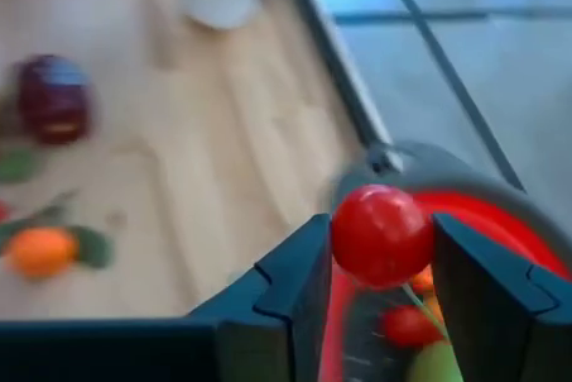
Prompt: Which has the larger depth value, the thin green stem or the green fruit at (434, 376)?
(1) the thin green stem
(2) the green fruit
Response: 1

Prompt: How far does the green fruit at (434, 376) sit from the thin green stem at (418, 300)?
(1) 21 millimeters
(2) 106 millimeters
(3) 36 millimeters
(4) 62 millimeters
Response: 4

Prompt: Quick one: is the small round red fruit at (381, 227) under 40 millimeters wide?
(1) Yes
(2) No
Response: 1

